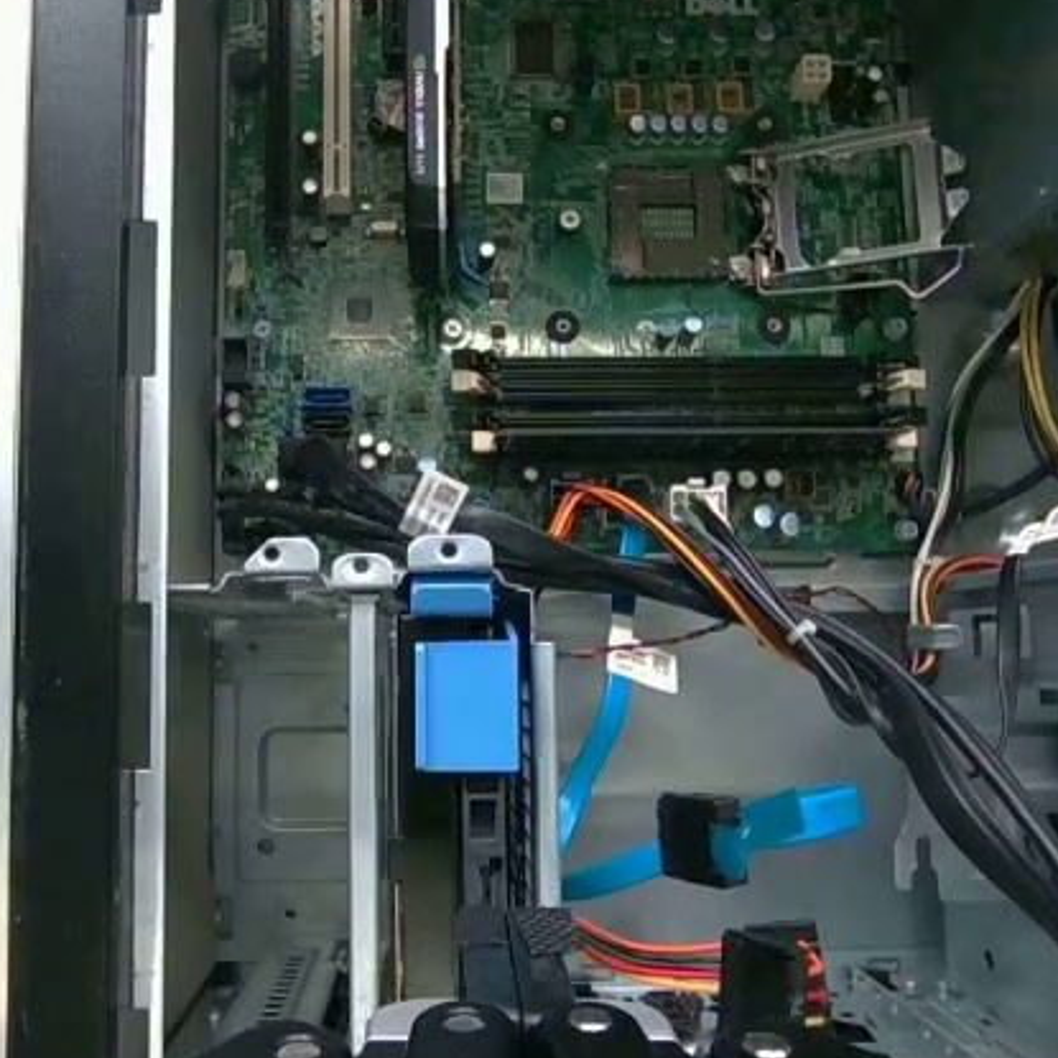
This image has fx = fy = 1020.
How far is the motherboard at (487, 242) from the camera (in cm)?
34.7
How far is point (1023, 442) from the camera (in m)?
0.36
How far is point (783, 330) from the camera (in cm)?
35.6
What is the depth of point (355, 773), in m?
0.21
